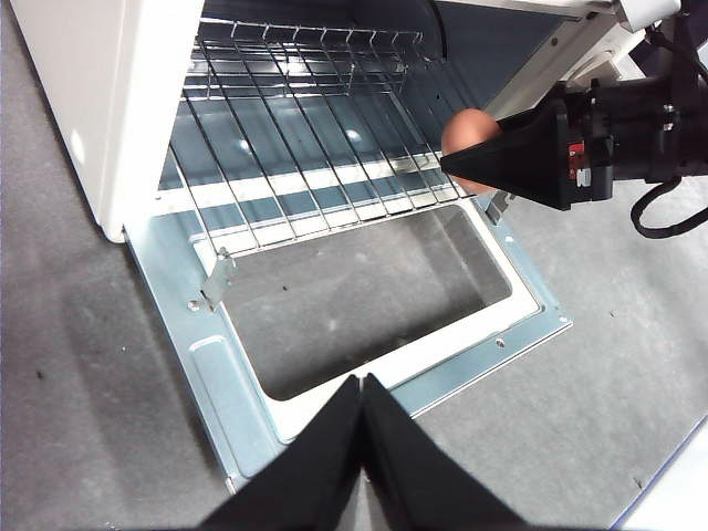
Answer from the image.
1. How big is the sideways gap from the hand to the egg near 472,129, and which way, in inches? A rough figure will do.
3 in to the right
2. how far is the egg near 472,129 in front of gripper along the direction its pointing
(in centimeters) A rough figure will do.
approx. 24 cm
